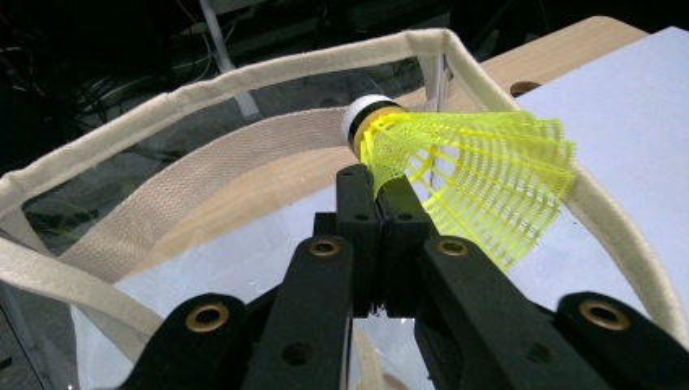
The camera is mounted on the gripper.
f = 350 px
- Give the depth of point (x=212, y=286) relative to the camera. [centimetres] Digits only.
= 29.9
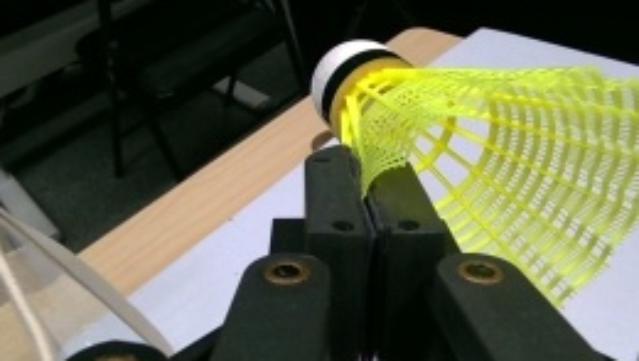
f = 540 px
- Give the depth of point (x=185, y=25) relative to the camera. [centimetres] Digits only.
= 123.9
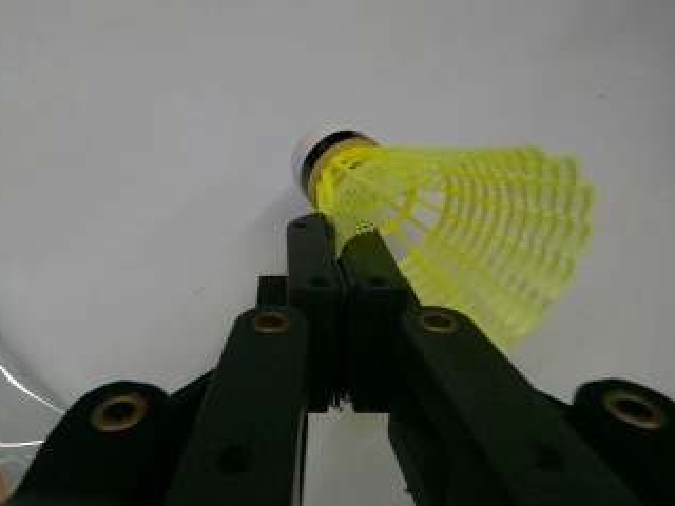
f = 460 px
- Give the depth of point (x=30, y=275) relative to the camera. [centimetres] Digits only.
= 14.9
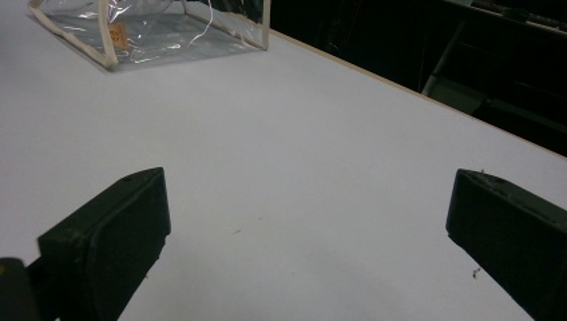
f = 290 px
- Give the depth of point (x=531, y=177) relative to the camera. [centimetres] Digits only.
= 31.0
